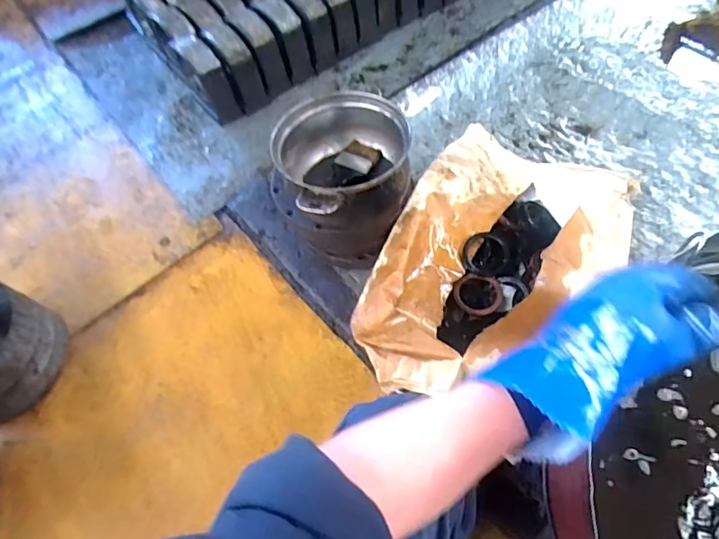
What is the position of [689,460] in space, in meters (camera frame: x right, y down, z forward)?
(0.348, 0.201, 0.504)

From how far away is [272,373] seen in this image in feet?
3.146

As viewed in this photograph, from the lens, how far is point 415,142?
1157 millimetres

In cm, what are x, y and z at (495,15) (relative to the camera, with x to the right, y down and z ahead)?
(38.2, -71.2, 137.9)

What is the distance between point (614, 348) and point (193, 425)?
0.800 m

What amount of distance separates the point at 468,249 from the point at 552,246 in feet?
0.542

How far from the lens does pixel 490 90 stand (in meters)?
1.196

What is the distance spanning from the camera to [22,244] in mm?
1175

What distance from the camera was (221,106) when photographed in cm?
121.2

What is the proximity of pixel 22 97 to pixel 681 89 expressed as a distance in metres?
1.681

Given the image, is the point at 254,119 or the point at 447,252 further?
the point at 254,119

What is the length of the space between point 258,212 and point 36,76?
851 mm

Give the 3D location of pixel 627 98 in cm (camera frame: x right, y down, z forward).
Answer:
(62.2, -39.7, 112.2)

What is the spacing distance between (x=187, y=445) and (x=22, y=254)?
604mm

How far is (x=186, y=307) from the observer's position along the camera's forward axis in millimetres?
1057

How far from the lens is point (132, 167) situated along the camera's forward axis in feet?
4.048

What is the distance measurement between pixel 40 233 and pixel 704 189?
143.0 centimetres

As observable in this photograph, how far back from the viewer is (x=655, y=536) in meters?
0.482

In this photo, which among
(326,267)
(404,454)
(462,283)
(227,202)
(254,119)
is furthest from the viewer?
(254,119)

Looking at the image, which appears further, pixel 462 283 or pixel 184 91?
pixel 184 91

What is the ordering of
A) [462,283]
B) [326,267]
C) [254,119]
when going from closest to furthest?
[462,283]
[326,267]
[254,119]

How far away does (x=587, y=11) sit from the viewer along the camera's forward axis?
1.276 meters

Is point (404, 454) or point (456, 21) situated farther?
point (456, 21)
